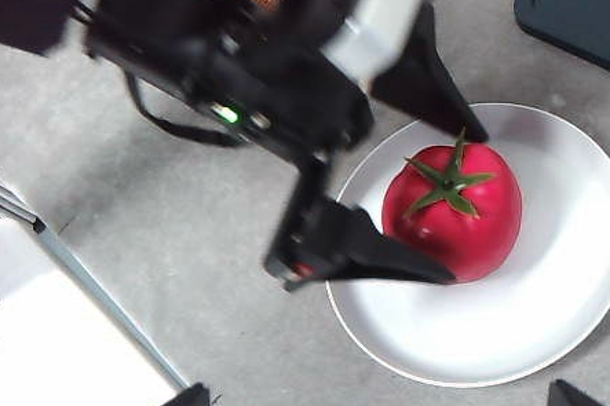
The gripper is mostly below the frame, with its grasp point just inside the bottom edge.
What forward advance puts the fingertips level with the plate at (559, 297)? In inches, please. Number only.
8.4
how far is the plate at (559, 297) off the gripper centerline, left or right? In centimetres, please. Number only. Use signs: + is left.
-10.2
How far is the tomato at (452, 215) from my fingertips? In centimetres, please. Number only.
21.0
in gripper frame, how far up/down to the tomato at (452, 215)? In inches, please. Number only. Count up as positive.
-1.1
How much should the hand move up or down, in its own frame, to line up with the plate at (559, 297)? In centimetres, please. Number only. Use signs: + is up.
-7.9
